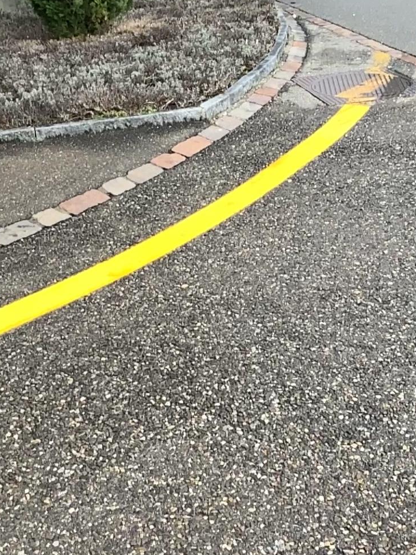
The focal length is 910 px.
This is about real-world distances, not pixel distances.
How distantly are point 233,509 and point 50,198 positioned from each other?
88.3 inches

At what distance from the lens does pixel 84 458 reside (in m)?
2.42

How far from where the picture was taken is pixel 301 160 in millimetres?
4334

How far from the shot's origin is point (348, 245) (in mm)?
3511

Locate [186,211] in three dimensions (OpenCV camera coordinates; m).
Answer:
(-0.09, -0.28, 3.90)

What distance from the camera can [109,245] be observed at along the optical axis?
11.9 ft

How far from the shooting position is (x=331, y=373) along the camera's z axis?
8.93 ft

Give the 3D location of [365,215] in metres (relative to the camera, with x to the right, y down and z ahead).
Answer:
(0.66, -0.26, 3.76)

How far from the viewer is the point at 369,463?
2.33 meters

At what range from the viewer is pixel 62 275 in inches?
134

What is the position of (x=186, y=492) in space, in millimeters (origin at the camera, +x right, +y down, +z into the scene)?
(-54, 537, 2269)

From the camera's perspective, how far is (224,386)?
2.70m

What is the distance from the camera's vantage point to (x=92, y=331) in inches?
121
